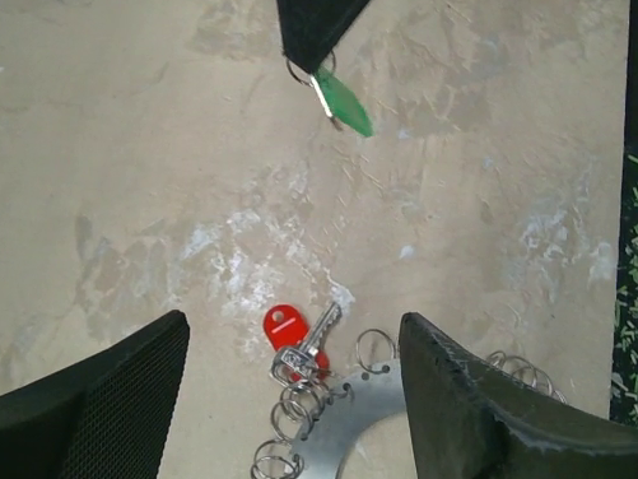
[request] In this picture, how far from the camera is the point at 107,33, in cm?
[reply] 40.4 cm
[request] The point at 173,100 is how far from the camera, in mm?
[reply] 363 mm
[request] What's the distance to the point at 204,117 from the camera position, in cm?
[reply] 35.0 cm
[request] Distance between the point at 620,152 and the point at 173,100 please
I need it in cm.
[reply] 29.3 cm
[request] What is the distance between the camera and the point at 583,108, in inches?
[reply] 11.3 in
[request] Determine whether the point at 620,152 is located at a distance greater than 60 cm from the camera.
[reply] nope
